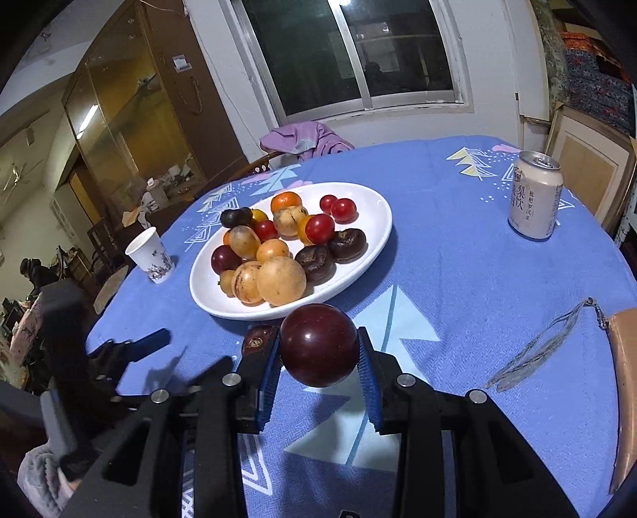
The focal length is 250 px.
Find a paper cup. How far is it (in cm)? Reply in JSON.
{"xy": [151, 255], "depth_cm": 34.5}
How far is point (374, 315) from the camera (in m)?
0.210
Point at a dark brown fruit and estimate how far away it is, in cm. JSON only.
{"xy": [256, 339], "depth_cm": 20.2}
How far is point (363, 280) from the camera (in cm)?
24.4
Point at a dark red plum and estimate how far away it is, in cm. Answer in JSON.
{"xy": [318, 344], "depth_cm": 9.9}
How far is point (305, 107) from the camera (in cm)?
127.6
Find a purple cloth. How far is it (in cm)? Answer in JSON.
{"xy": [306, 137], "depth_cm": 100.1}
